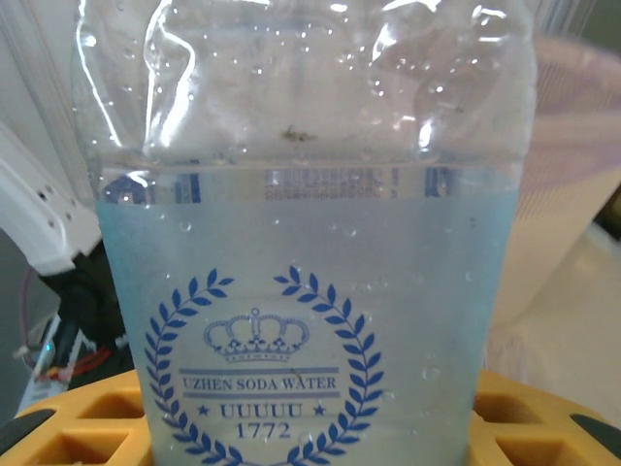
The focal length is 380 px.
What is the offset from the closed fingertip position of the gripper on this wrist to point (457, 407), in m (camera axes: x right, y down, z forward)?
(0.021, -0.008, -0.039)

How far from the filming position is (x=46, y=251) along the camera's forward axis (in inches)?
14.22

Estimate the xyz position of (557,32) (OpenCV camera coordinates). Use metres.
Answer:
(0.437, -0.347, 0.664)

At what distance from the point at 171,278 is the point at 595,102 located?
0.503m

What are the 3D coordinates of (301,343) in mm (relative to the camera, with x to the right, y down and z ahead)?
(-1, 15, 51)

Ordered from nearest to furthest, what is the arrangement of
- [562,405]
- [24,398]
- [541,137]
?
[562,405] < [541,137] < [24,398]

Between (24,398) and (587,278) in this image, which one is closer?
(24,398)

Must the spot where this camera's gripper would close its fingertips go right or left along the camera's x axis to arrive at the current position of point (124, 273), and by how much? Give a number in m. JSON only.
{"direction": "left", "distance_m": 0.025}

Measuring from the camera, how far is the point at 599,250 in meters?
0.619

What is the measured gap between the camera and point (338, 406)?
0.173 feet

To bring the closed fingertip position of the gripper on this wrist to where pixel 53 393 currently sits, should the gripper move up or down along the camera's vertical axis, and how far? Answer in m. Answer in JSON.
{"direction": "down", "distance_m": 0.148}

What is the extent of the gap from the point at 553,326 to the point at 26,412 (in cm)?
58.4

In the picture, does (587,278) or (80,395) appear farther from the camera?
(587,278)

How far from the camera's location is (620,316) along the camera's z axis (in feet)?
1.696

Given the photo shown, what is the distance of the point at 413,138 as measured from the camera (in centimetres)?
4.4

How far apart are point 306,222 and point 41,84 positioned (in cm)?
70.4

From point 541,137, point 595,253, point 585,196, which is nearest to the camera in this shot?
point 541,137

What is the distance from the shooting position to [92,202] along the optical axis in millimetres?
712

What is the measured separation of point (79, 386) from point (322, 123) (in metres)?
0.495

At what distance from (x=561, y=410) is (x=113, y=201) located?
0.078 m

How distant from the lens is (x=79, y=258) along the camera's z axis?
368 millimetres

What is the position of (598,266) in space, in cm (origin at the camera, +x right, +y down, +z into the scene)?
(45.2, 5.6, 59.0)

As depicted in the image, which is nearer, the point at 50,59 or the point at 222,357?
the point at 222,357

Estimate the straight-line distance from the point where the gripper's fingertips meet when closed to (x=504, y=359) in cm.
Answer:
45.7

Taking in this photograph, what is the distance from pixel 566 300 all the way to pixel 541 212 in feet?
0.851

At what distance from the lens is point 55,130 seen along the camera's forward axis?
625mm

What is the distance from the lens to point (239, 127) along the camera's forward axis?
45mm
